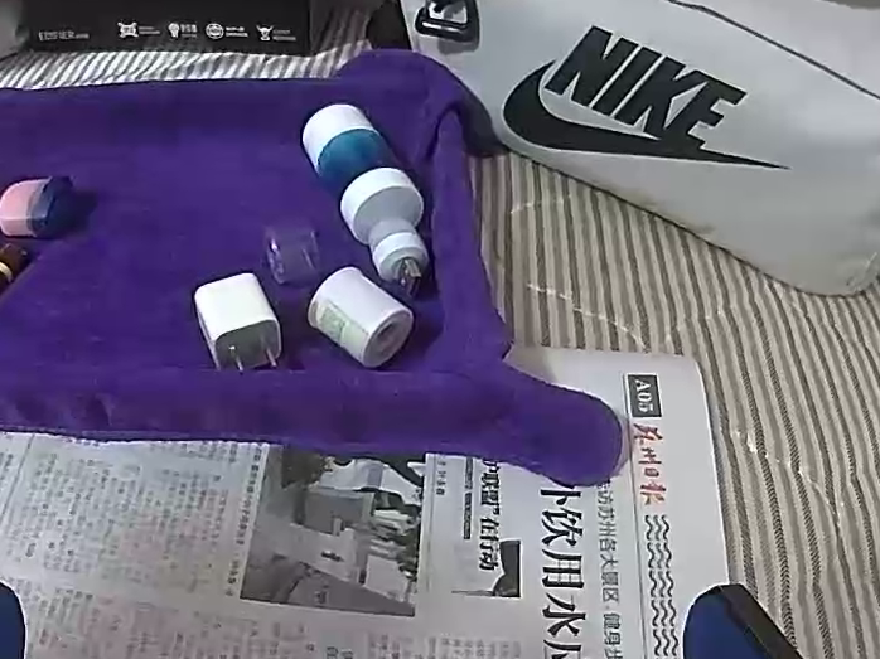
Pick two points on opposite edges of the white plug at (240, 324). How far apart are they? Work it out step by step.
Actual size ≈ 2.9 cm
Edges: (204, 337), (275, 313)
Size in pixels = √((275 − 204)² + (337 − 313)²) = 75 px
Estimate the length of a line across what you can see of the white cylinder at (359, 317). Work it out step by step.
Actual size ≈ 4.1 cm
Edges: (319, 287), (401, 348)
Size in pixels = √((401 − 319)² + (348 − 287)²) = 102 px
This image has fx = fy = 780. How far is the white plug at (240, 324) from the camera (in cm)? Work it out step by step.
Depth = focal length × actual size ÷ size in pixels = 780 × 2.9 ÷ 75 = 30.2 cm
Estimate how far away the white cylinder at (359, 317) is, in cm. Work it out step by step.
Depth = focal length × actual size ÷ size in pixels = 780 × 4.1 ÷ 102 = 31.4 cm
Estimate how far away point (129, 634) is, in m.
0.245
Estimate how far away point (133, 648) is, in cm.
24.2
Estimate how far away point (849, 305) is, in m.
0.355
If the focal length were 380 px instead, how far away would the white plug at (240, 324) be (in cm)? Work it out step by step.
Depth = focal length × actual size ÷ size in pixels = 380 × 2.9 ÷ 75 = 14.7 cm
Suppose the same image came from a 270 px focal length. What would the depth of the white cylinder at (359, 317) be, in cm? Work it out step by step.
Depth = focal length × actual size ÷ size in pixels = 270 × 4.1 ÷ 102 = 10.9 cm
